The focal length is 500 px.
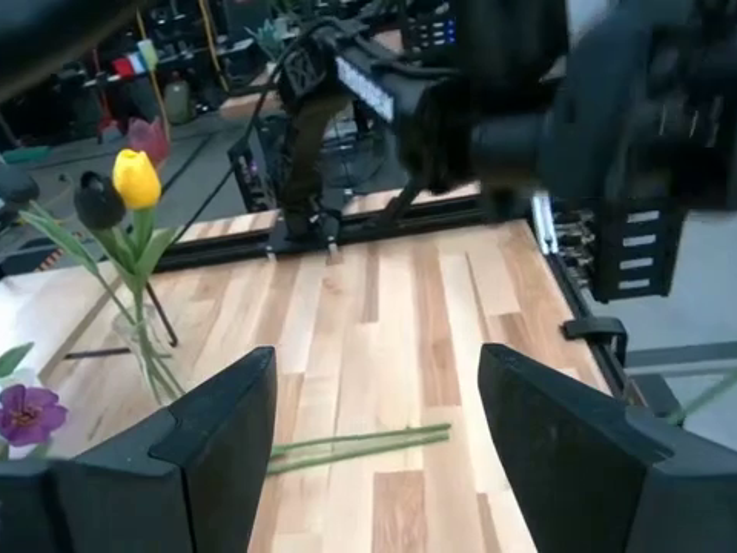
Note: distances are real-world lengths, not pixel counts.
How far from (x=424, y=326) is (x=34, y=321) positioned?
448 millimetres

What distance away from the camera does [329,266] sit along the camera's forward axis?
31.02 inches

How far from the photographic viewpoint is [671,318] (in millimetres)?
1726

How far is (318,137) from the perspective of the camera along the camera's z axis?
653mm

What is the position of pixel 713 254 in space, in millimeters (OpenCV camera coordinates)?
(1316, -84, 1976)

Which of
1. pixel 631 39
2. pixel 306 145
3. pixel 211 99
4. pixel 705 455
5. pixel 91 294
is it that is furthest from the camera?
pixel 211 99

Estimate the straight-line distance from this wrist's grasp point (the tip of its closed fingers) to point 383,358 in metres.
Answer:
0.486

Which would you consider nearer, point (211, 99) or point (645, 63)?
point (645, 63)

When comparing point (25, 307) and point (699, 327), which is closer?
point (25, 307)

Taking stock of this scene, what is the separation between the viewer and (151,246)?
43.4cm

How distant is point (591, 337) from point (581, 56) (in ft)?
1.481

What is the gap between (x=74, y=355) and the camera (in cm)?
70.9

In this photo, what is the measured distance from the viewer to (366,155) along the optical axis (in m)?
2.935

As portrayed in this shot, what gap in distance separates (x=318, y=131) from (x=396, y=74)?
27.3 cm

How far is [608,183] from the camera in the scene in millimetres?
166

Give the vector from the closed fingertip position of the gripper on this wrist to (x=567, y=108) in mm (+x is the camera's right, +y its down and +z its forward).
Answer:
(64, -77, 62)

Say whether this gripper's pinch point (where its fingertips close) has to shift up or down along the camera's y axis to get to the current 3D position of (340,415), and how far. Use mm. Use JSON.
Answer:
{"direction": "down", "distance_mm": 128}

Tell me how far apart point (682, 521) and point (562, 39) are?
0.255m

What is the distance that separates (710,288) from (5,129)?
5.355m

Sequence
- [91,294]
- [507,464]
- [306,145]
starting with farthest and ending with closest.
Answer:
1. [306,145]
2. [91,294]
3. [507,464]

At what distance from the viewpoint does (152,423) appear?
0.068 metres

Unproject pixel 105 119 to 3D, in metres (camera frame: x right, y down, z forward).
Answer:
(-2.482, -1.483, 4.516)

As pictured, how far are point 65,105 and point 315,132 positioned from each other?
4.925 meters

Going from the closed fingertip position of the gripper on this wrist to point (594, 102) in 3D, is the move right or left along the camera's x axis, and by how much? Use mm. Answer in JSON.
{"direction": "right", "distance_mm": 68}

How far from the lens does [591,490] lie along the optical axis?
0.070 m

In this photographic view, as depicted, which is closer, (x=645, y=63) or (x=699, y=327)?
(x=645, y=63)

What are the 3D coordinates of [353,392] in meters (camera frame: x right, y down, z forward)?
(-0.017, 0.129, 0.553)
